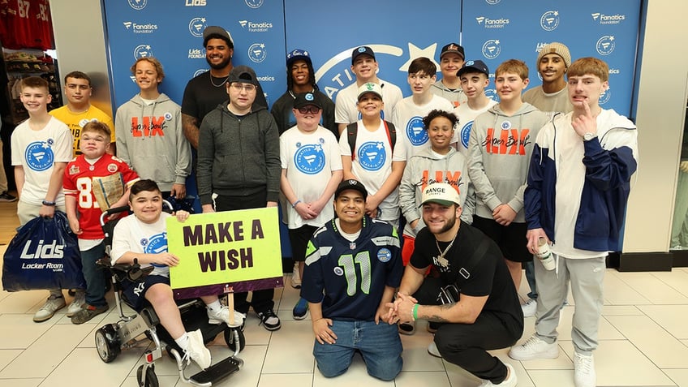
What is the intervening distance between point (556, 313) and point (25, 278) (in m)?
3.81

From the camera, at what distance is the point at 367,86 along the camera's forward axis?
3.34 meters

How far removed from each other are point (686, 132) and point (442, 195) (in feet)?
10.9

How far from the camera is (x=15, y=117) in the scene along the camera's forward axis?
7980mm

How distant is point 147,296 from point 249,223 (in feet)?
2.42

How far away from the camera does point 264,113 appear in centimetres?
337

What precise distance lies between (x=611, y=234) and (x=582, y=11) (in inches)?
100

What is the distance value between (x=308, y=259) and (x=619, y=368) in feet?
6.68

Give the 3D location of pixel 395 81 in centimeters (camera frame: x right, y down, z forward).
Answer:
(48, -104, 432)

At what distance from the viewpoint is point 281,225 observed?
4.60 m

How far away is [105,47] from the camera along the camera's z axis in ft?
13.8

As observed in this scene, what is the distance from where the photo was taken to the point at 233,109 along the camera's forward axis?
3.31 meters

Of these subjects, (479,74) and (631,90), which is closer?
(479,74)

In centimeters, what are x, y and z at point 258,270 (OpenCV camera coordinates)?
(-53, 48, 289)

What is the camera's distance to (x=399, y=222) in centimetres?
374

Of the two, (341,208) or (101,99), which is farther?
(101,99)

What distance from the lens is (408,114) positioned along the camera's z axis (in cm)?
358

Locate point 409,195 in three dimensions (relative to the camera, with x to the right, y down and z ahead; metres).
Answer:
(0.46, 0.01, 3.26)

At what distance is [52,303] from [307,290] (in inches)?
91.6

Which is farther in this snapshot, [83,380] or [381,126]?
[381,126]

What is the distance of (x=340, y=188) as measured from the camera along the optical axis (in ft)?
9.22

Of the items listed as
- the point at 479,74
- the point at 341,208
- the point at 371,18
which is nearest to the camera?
the point at 341,208

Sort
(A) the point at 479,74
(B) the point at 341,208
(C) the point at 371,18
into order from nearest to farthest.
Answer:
(B) the point at 341,208, (A) the point at 479,74, (C) the point at 371,18
